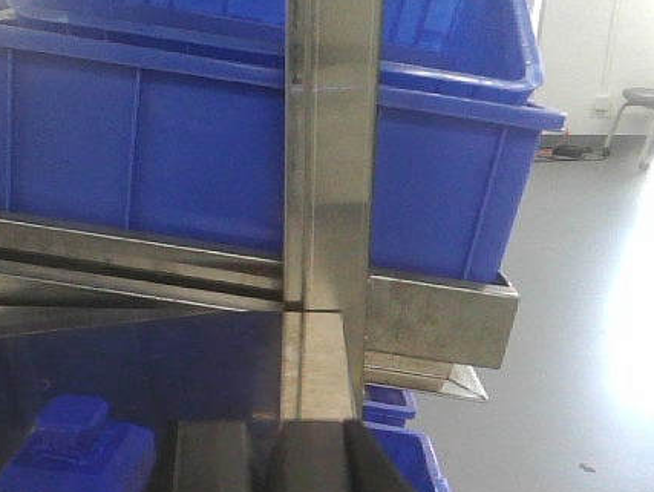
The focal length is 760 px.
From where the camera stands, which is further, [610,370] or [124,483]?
[610,370]

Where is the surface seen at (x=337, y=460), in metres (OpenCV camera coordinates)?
(0.001, 0.029, 0.104)

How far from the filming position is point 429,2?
2.907ft

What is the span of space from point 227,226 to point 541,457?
1.45m

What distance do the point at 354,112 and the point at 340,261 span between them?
11.0cm

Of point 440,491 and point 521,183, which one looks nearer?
point 521,183

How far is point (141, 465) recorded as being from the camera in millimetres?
281

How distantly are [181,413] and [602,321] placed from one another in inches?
96.19

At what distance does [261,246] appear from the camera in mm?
631

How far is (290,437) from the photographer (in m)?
0.11

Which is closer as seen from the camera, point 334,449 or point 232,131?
point 334,449

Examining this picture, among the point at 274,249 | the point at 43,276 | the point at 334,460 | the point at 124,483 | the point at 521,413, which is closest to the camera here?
the point at 334,460

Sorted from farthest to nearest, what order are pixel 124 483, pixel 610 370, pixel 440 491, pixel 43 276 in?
1. pixel 610 370
2. pixel 440 491
3. pixel 43 276
4. pixel 124 483

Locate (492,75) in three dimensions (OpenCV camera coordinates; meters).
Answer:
(0.148, -0.153, 0.702)

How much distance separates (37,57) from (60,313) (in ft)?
0.66

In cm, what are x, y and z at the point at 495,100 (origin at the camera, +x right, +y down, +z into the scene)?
(12.7, -11.0, 59.2)

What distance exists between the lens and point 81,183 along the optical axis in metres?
0.62

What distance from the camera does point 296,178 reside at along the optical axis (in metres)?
0.55

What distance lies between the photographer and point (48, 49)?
1.877 feet

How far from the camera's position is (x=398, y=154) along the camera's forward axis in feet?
1.99

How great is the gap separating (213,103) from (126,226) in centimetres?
12.7

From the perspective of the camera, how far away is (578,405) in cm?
209.3

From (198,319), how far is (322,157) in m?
0.15
